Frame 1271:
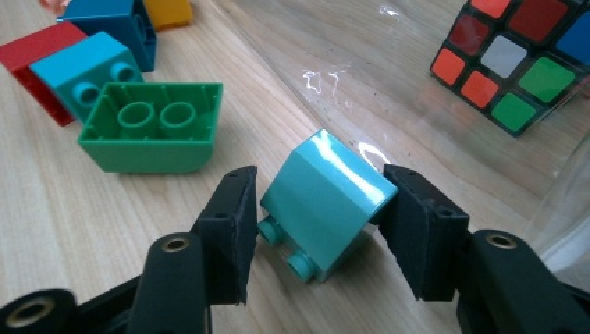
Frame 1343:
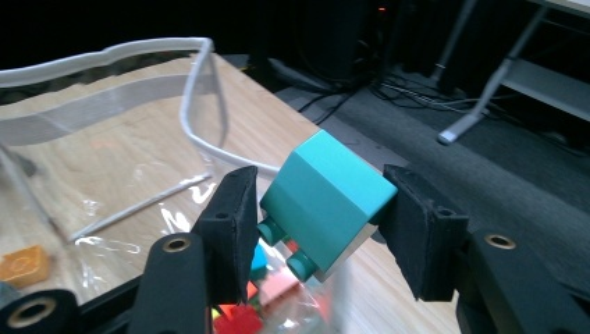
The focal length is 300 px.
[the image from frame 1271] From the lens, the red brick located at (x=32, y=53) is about 120 millimetres away.
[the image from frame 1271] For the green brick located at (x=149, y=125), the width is 36 millimetres.
